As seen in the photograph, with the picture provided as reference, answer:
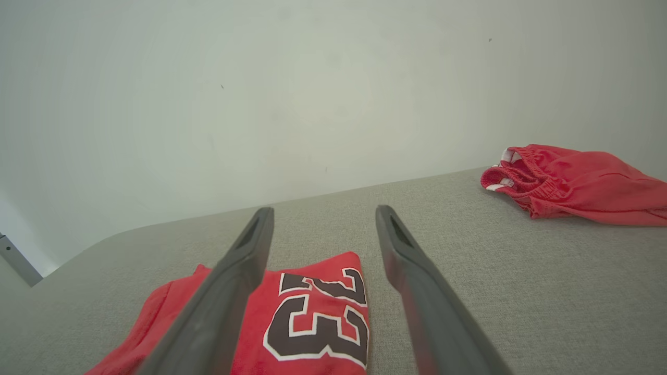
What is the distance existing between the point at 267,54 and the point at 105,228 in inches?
29.06

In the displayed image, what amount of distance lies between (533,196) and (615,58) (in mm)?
509

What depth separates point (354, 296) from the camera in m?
0.203

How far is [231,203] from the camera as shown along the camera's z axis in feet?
2.345

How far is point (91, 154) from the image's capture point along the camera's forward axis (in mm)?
679

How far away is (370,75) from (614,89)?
0.524 metres

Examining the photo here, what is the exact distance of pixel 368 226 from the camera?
0.343 m

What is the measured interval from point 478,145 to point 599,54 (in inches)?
11.11

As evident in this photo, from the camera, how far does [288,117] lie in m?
0.603

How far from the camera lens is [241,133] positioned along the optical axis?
0.626 m

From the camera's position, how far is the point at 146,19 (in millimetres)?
529

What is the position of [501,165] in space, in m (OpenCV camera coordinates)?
(0.238, -0.057, 0.358)

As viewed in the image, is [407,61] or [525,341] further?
[407,61]

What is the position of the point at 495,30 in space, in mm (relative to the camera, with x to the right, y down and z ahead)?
(321, -347, 493)

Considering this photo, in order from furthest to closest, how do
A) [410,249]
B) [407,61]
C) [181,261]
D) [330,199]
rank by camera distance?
[407,61] → [330,199] → [181,261] → [410,249]

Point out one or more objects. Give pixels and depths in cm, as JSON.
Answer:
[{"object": "garment", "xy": [312, 318], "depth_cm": 17.4}]

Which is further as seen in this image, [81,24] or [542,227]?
[81,24]

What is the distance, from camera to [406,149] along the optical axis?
61.4 centimetres
